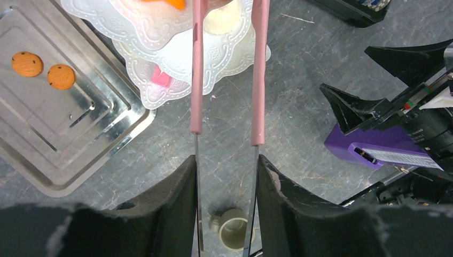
**With the gripper at the image centre, which of its sides is more likely to bump the orange cookie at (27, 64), right or left?**
Left

**On which side should I place a label so it stays clear of the metal tray at (67, 128), right or left?**
Right

